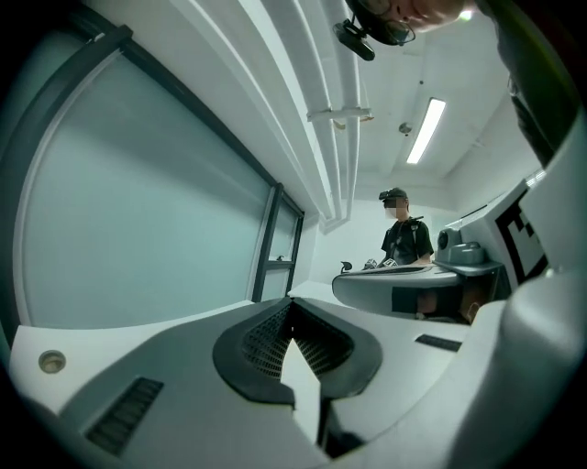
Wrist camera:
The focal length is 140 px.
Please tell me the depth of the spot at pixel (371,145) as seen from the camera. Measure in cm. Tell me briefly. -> Somewhere near 215 centimetres.
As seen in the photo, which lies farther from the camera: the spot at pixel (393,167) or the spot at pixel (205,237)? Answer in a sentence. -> The spot at pixel (393,167) is further.
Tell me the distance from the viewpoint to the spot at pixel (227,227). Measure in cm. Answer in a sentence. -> It's roughly 98 centimetres from the lens.
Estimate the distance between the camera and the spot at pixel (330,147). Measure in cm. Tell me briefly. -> Roughly 105 centimetres from the viewpoint.
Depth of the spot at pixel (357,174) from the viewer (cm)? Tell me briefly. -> Roughly 302 centimetres from the viewpoint.
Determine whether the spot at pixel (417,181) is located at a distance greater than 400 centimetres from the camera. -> nope
